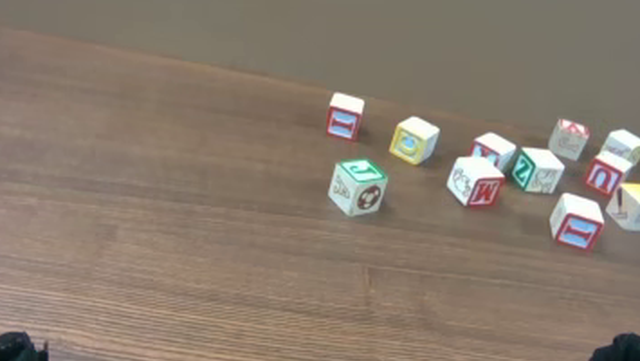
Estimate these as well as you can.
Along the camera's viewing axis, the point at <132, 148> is 45 centimeters out.
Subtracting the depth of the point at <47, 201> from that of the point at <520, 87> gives 25 centimeters.
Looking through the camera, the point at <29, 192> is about 38 centimeters away.
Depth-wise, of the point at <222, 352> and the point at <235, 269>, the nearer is the point at <222, 352>.
